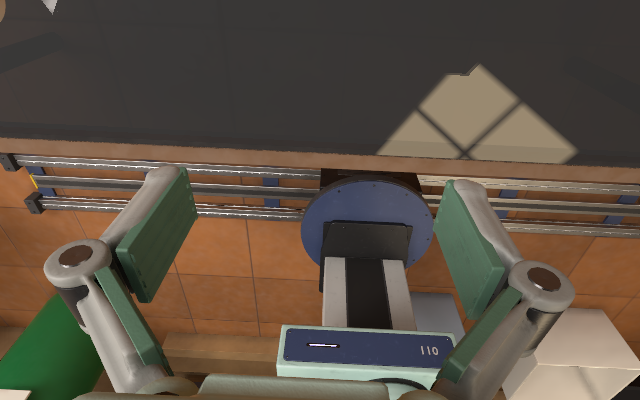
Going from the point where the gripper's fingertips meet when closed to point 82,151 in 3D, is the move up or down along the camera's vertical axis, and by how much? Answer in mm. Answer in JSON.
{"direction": "up", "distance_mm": 102}

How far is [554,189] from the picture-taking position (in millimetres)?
1241

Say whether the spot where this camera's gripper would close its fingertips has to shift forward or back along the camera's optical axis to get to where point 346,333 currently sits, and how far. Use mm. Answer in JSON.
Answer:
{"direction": "forward", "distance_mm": 550}

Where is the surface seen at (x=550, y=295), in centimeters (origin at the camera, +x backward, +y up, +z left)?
(-8.5, -2.4, -5.7)

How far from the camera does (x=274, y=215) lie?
136.6cm

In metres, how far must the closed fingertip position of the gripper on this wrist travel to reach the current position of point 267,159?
0.61

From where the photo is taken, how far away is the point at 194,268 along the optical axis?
1622 mm

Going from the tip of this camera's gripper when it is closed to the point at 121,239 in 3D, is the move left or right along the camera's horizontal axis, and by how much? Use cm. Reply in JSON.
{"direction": "left", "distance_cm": 5.6}

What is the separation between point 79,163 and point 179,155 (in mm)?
776

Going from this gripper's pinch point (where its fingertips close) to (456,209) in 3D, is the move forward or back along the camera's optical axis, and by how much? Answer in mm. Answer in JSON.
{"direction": "back", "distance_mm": 19}

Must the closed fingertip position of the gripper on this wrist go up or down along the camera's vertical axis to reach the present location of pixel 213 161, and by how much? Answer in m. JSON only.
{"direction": "up", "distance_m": 0.081}

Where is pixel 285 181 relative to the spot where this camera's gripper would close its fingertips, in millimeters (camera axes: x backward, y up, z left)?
(-1173, 69, 129)

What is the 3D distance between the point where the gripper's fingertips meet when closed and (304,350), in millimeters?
594

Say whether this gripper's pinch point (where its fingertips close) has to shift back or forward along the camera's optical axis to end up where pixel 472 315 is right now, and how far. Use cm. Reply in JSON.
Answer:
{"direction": "back", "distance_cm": 3.0}

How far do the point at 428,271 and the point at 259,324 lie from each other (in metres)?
0.94

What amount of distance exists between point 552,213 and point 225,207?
4.208 ft

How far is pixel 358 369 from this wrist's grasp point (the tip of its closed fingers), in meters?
0.59

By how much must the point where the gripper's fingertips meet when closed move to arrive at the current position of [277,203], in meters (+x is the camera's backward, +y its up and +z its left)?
(-1.222, -0.015, 0.165)

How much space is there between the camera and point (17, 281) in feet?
5.66

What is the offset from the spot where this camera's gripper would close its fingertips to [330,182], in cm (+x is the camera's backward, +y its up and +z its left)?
(-96.0, 5.5, -3.5)
